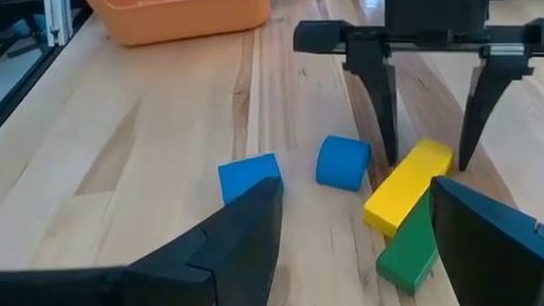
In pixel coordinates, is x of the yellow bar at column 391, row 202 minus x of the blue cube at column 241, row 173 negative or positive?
positive
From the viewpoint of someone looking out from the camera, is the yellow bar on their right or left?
right
